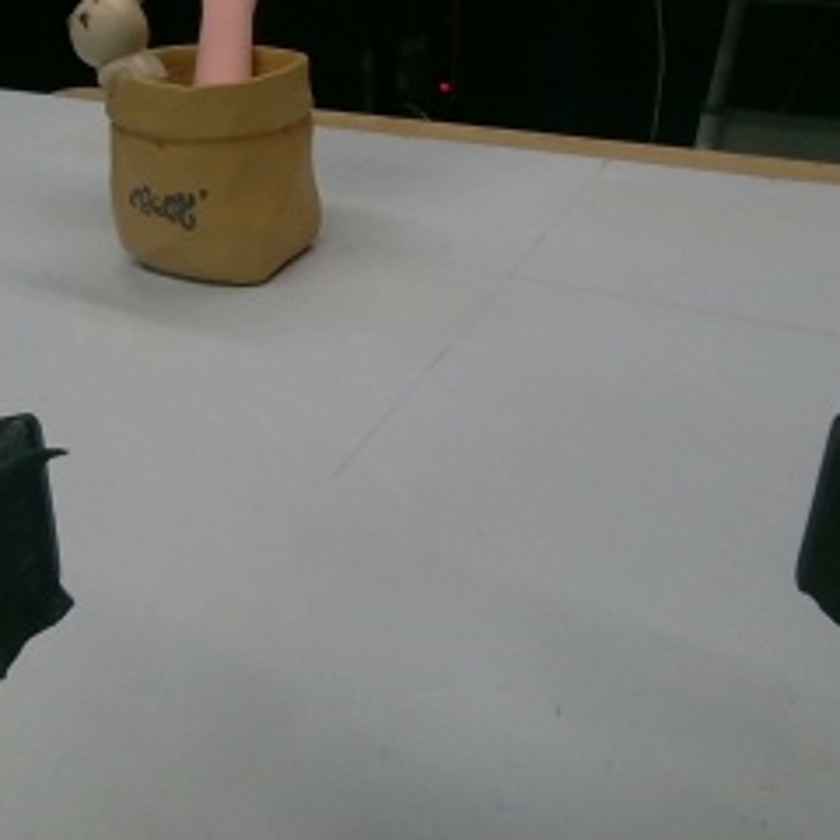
Say the depth of the small tan pot.
(A) 2.8 in
(B) 10.7 in
(C) 1.5 in
(D) 5.5 in
(B) 10.7 in
The small tan pot less wide than 6 in?
(A) No
(B) Yes
(B) Yes
